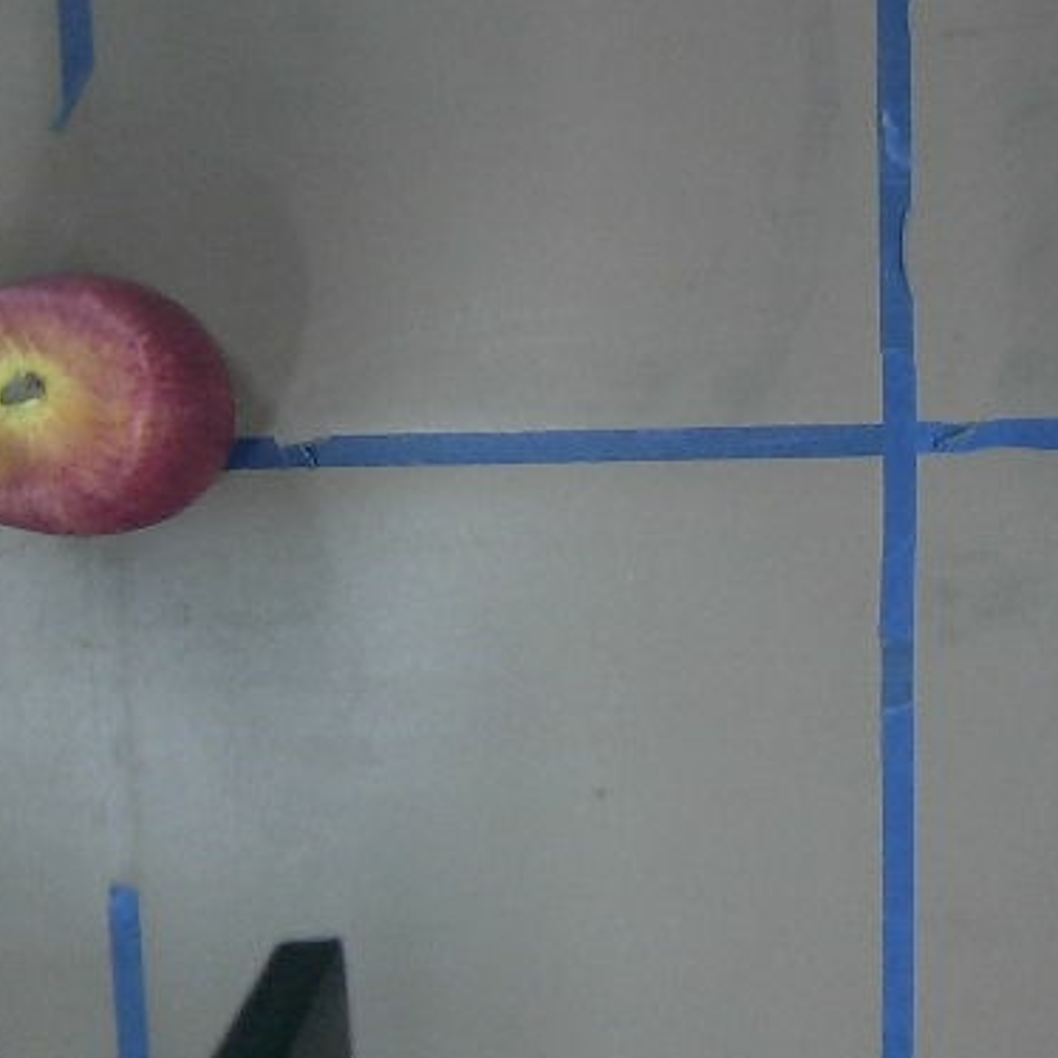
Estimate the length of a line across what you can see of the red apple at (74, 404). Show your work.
True span ≈ 6.7 cm
Edge pixels: (74, 275), (74, 533)
Span in pixels = 533 - 275 = 258 px
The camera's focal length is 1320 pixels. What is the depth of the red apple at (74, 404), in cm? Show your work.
Depth = focal length · true span / span in pixels = 1320 · 6.7 / 258 = 34.3 cm
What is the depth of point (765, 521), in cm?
40.1
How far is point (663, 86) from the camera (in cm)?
38.7
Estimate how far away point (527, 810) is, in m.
0.413
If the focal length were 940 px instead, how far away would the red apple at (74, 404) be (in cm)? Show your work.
Depth = focal length · true span / span in pixels = 940 · 6.7 / 258 = 24.4 cm
